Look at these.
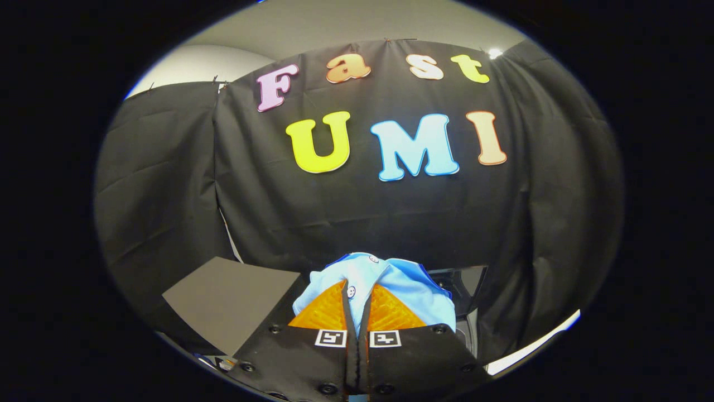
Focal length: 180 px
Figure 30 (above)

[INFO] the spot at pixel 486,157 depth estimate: 654 mm
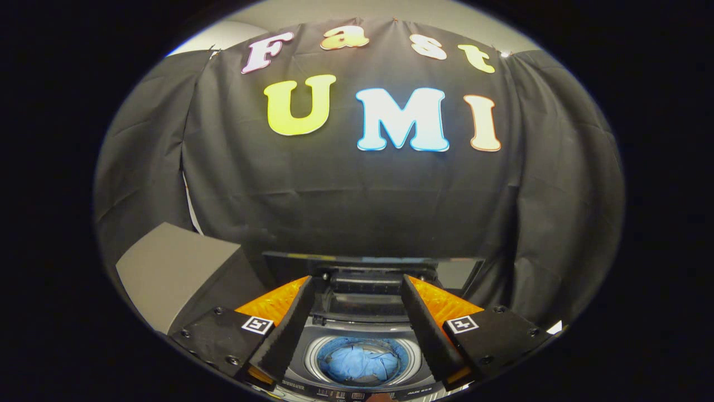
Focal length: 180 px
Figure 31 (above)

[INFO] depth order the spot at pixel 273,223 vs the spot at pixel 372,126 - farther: the spot at pixel 273,223
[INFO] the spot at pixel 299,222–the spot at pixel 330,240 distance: 167 mm
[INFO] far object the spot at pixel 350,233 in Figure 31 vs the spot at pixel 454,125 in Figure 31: the spot at pixel 350,233 in Figure 31
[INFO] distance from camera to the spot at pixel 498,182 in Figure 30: 670 mm
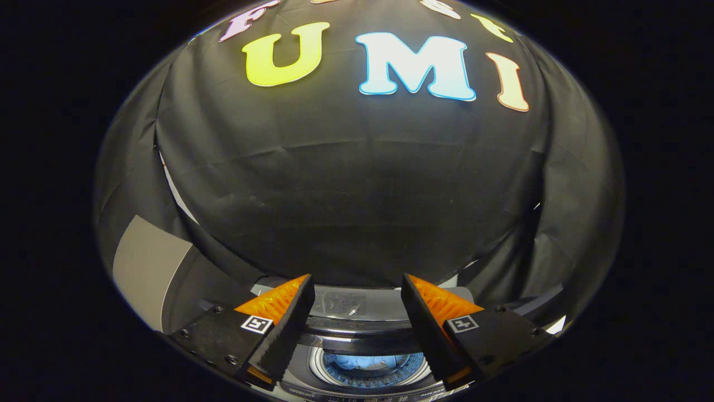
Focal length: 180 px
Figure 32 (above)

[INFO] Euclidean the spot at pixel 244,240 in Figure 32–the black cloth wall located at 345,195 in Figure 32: 569 mm
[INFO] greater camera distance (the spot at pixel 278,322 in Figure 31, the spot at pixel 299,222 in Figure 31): the spot at pixel 299,222 in Figure 31
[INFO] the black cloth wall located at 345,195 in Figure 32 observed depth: 651 mm
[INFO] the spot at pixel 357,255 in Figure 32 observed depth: 841 mm
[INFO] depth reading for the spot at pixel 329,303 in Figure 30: 99 mm
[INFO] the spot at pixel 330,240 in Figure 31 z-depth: 799 mm
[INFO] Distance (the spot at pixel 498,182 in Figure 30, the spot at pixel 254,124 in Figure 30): 1252 mm
